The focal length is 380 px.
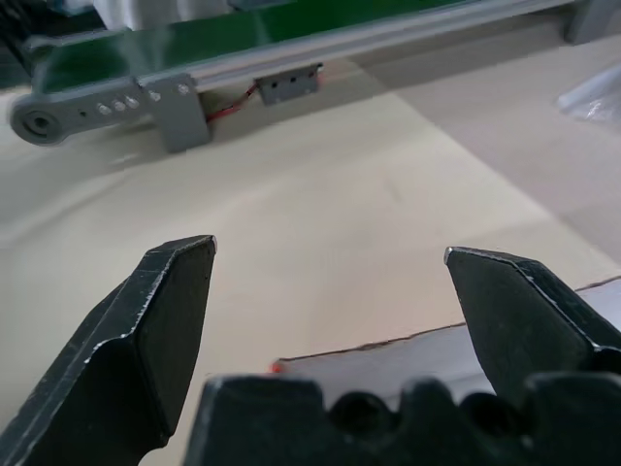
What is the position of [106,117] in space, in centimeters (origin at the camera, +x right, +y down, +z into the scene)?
(-14.8, -8.5, 28.3)

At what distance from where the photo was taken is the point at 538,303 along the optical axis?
0.069 meters

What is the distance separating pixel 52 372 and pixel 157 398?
1.7 cm

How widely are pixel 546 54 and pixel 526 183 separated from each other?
0.214 metres

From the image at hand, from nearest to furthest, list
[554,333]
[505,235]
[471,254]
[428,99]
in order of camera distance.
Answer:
[554,333]
[471,254]
[505,235]
[428,99]

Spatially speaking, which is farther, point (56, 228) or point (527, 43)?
point (527, 43)

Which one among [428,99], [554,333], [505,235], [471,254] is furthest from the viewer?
[428,99]

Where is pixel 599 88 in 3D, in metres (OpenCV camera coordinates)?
(0.257, -0.127, 0.336)

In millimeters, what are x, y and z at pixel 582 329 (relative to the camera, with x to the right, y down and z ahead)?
(44, 16, 61)

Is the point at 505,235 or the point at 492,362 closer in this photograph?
the point at 492,362

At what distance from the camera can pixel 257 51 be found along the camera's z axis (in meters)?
0.303

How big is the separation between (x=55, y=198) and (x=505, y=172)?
352 mm

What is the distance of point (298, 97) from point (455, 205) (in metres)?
0.183

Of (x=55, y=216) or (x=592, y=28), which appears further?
(x=592, y=28)

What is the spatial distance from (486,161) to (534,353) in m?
0.262

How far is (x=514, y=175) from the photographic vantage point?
0.945 ft

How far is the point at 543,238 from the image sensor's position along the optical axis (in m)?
0.248

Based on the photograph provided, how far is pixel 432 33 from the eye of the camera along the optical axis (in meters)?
0.342

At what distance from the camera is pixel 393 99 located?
36.2 cm

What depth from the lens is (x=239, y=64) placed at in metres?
0.299

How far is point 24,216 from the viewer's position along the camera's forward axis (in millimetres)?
295

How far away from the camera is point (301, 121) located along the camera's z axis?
34.5cm

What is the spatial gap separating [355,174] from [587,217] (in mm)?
160
